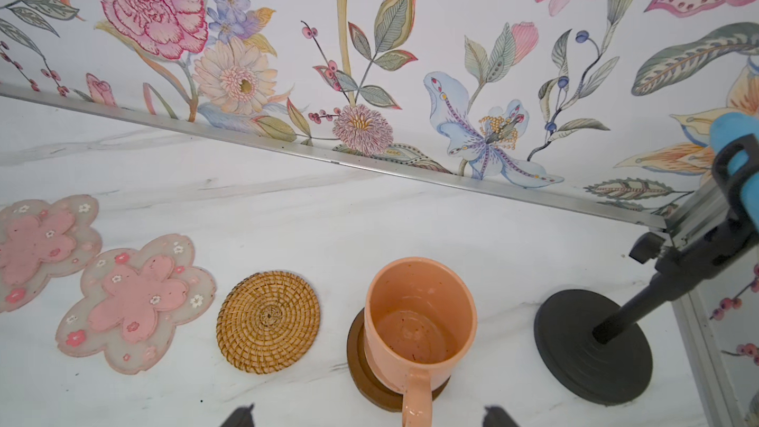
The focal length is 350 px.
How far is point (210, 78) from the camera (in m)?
0.518
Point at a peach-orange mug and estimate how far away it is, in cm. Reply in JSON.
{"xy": [419, 302], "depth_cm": 35.4}
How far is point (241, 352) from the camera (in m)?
0.359
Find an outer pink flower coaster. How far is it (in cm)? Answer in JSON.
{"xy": [145, 291], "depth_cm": 39.7}
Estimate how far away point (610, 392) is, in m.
0.339
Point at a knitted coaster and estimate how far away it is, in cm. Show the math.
Location: (268, 318)
Opposite edges: (217, 322), (319, 322)
Size in the image = 319 - 217 = 102 px
True size ≈ 10.8 cm
Depth = focal length · true size / size in the image = 350 · 10.8 / 102 = 37.1 cm
